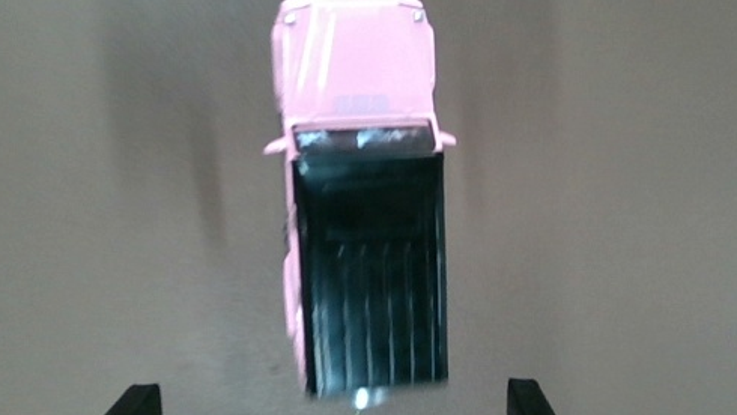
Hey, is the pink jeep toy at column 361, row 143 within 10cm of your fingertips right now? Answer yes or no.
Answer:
yes
